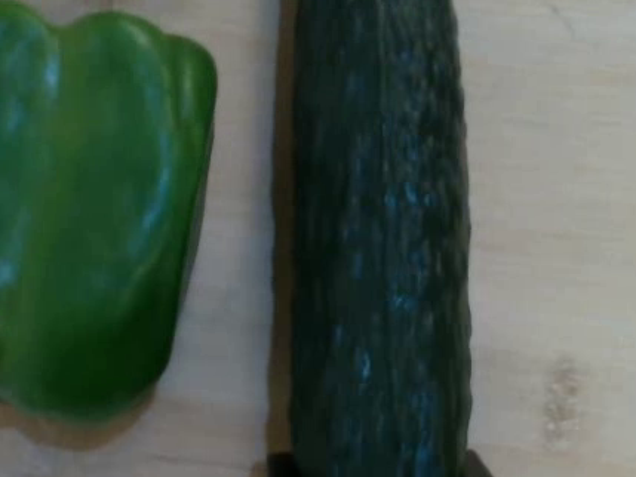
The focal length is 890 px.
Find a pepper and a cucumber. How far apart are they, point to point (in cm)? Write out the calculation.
Pepper: at (37, 177), depth: about 16.2 cm
Cucumber: at (380, 399), depth: about 15.6 cm
Gap across the image: about 7.3 cm
Depth gap = 16.2 - 15.6 = 0.6 cm
Distance = sqrt(gap across the image^2 + depth gap^2) = sqrt(7.3^2 + 0.6^2) = 7.3 cm
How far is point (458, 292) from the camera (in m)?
0.162
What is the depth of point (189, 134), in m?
0.169
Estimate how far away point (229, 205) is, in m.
0.219
